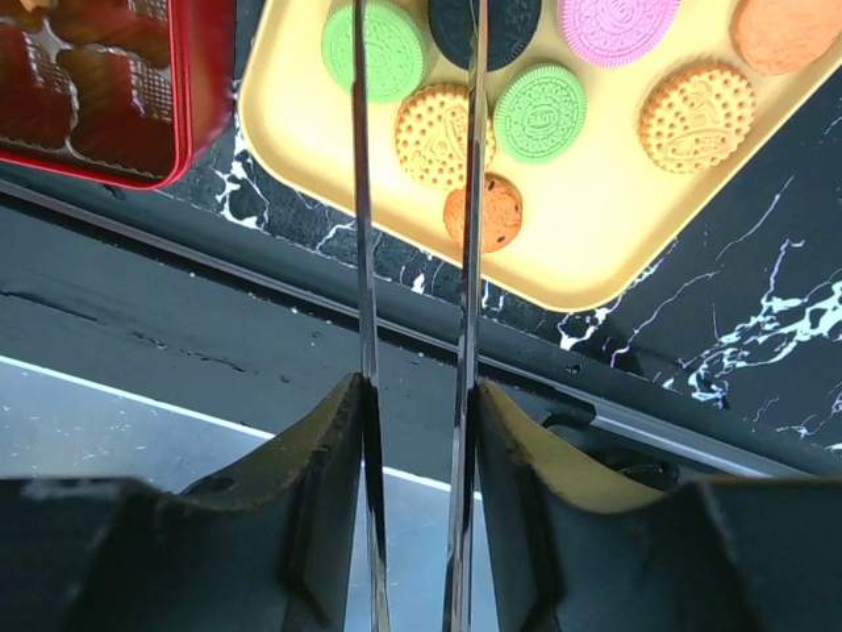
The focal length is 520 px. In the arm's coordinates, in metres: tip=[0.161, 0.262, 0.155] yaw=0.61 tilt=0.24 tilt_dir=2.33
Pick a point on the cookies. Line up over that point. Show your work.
Cookies: pixel (441, 132)
Spot straight below the gripper: (431, 193)
Error right in the picture ≈ 0.005 m
Error up in the picture ≈ 0.035 m
Picture right, in the arm's axes = (cos(yaw), sin(yaw)) = (cos(0.61), sin(0.61)) = (0.820, 0.573)
Picture up, in the arm's axes = (-sin(yaw), cos(yaw)) = (-0.573, 0.820)
Move = error right × picture right + error up × picture up = 0.005 × (0.820, 0.573) + 0.035 × (-0.573, 0.820) = (-0.016, 0.032) m
Target = tip + move = (0.161, 0.262) + (-0.016, 0.032) = (0.145, 0.294) m
Length of the move = √((-0.016)² + 0.032²) = 0.036 m
Lined up before moving (within 0.02 m)? 0.036 ≥ 0.02, so no
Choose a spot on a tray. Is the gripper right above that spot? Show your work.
Tray: pixel (619, 250)
Spot straight below the gripper: (431, 193)
Error right in the picture ≈ 0.104 m
Error up in the picture ≈ -0.033 m
Picture right, in the arm's axes = (cos(yaw), sin(yaw)) = (cos(0.61), sin(0.61)) = (0.820, 0.573)
Picture up, in the arm's axes = (-sin(yaw), cos(yaw)) = (-0.573, 0.820)
Move = error right × picture right + error up × picture up = 0.104 × (0.820, 0.573) + (-0.033) × (-0.573, 0.820) = (0.104, 0.033) m
Target = tip + move = (0.161, 0.262) + (0.104, 0.033) = (0.265, 0.295) m
Length of the move = √(0.104² + 0.033²) = 0.109 m
Lined up (within 0.02 m)? 0.109 ≥ 0.02, so no
